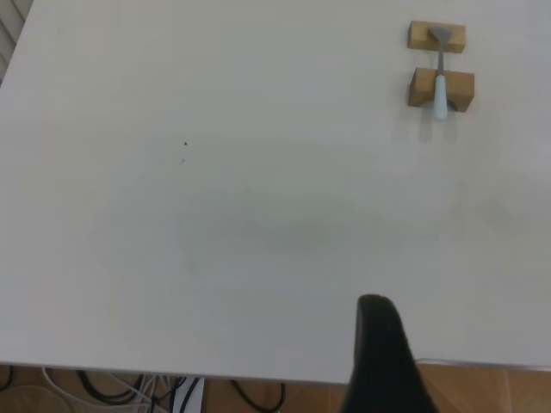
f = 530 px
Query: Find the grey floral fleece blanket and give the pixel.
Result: I don't see any grey floral fleece blanket in this image.
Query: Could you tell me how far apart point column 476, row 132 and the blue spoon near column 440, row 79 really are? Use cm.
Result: 7.0 centimetres
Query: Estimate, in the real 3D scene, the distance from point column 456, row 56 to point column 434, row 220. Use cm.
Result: 21.3 centimetres
